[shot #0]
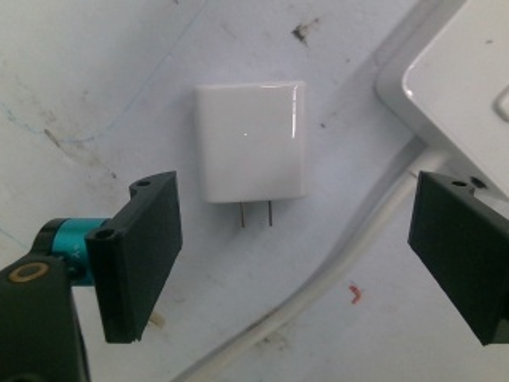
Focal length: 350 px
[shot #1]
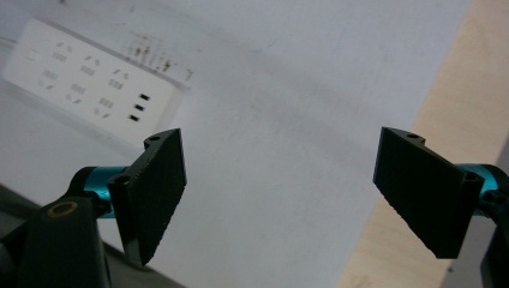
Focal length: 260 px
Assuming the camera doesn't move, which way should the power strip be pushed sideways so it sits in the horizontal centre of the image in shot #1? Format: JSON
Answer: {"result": "right"}
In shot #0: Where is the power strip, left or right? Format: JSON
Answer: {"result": "right"}
